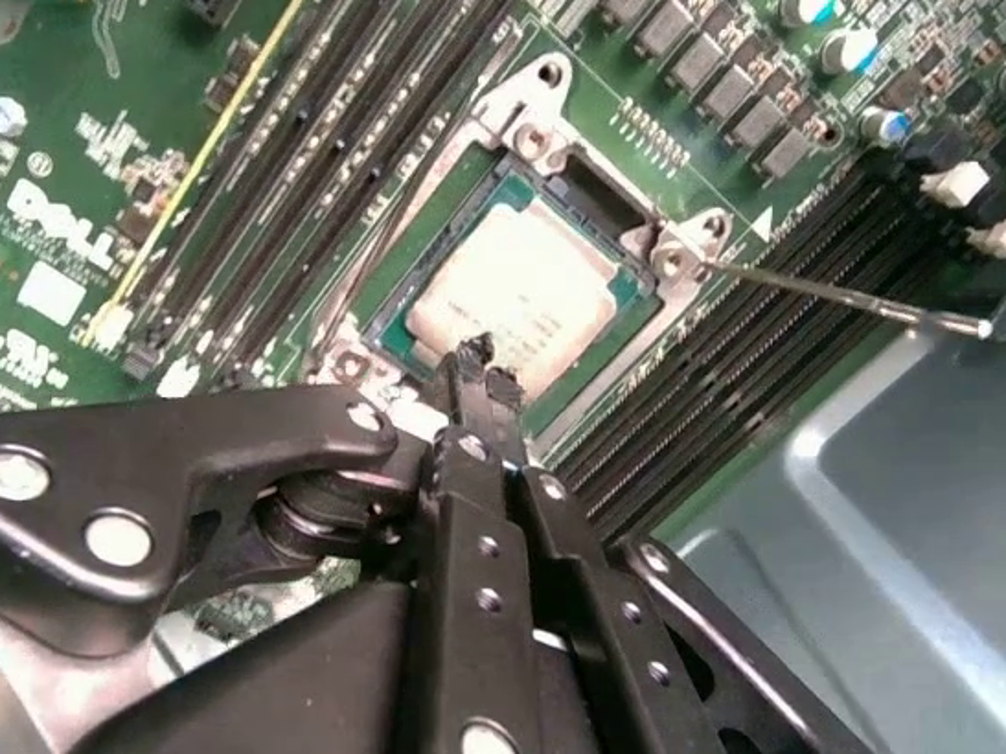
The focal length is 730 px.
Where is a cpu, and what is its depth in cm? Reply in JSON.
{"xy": [526, 291], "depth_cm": 18.0}
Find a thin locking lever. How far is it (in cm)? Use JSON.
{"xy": [852, 298], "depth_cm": 13.8}
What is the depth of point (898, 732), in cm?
14.5
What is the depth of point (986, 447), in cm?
16.7
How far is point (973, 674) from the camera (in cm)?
14.1
